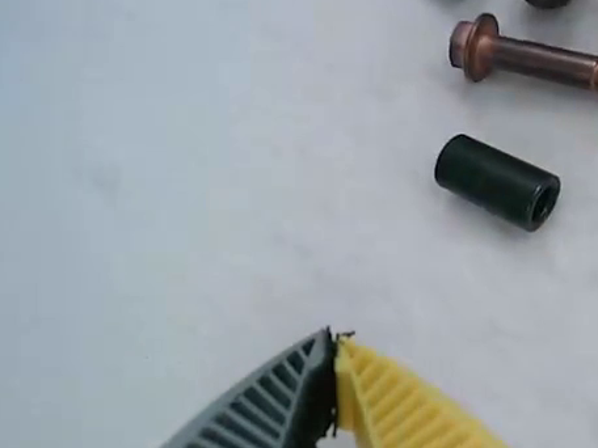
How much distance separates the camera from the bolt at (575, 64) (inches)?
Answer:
Estimated at 7.0 inches.
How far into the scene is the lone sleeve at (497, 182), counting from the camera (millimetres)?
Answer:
177 millimetres, roughly.
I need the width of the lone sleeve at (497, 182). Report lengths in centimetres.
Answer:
Around 1.8 centimetres across.
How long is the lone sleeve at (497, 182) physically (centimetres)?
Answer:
Around 4.0 centimetres long.
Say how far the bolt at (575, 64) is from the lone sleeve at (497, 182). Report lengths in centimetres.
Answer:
4.2 centimetres or so.
